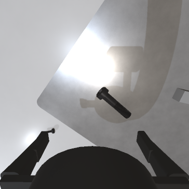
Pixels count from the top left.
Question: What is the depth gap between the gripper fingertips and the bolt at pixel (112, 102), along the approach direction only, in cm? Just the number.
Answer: 14

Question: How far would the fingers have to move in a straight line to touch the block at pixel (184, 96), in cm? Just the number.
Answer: 24

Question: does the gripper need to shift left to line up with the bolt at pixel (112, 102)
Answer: No.

